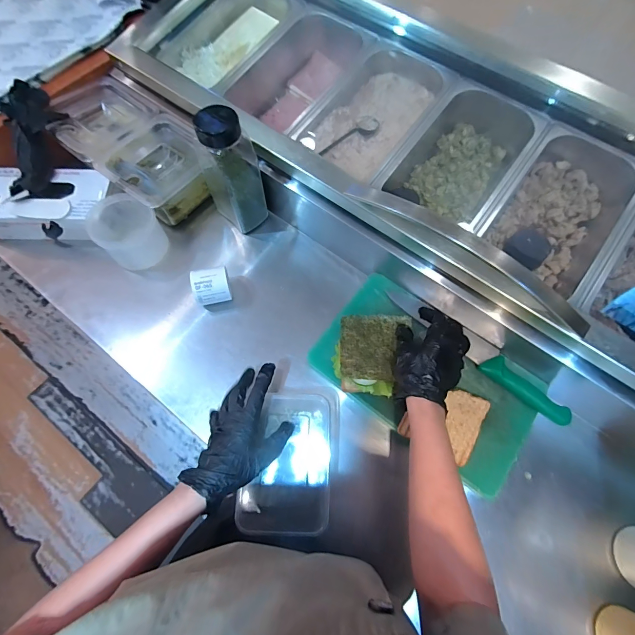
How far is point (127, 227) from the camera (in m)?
0.540
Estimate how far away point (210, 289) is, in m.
0.530
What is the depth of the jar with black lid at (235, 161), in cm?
56.5
